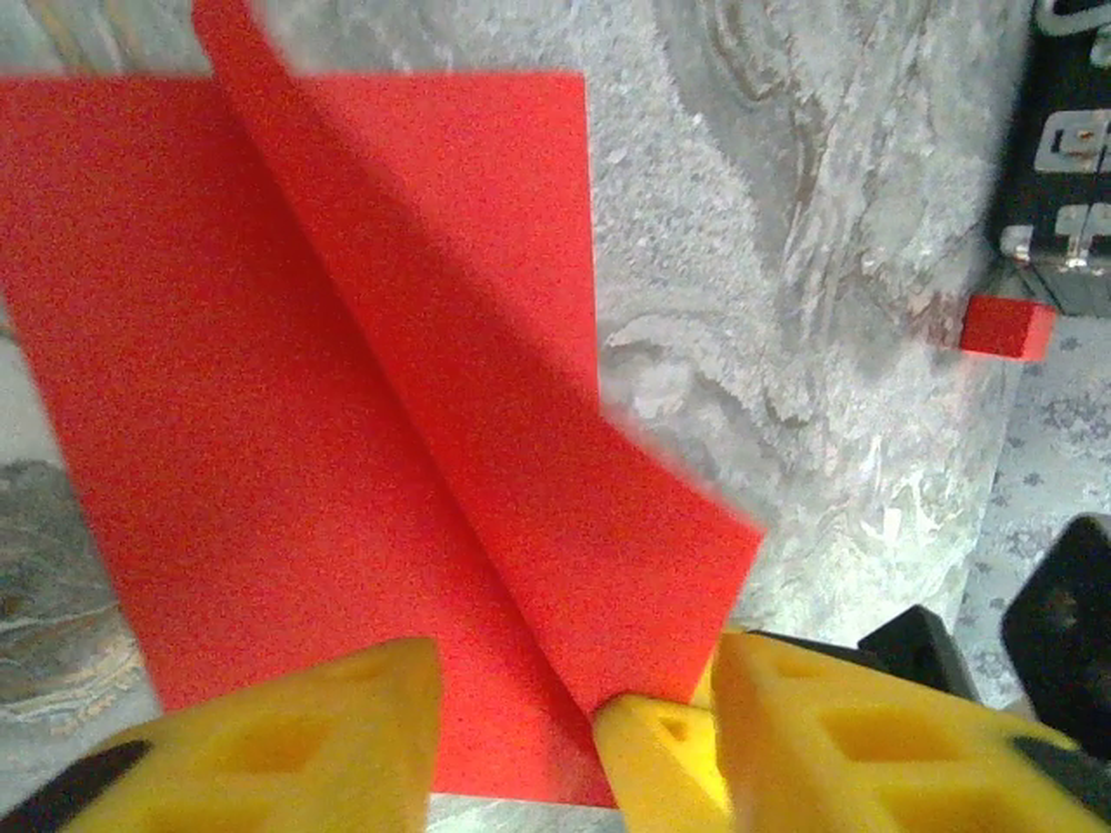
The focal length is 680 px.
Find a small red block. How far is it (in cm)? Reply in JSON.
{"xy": [1009, 328], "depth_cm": 34.4}
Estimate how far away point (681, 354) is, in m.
0.177
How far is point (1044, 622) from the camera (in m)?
0.155
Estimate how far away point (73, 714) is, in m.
0.093
